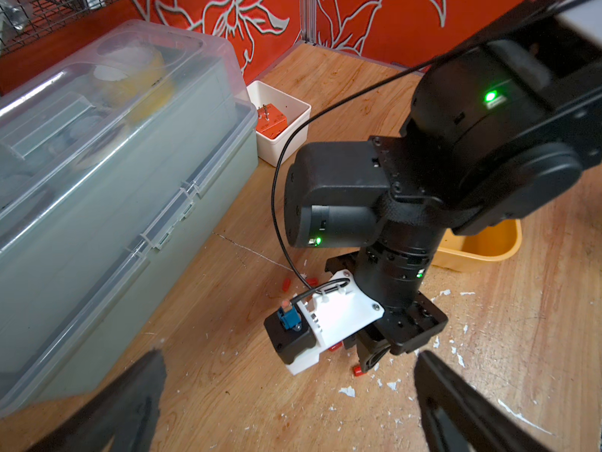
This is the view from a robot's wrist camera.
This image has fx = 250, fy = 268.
- end effector lateral offset to the storage box at (79, 189) (cm; use signs: + is right): -18.3
- forward reach from the jaw tips to the storage box at (79, 189) (cm): 14.9
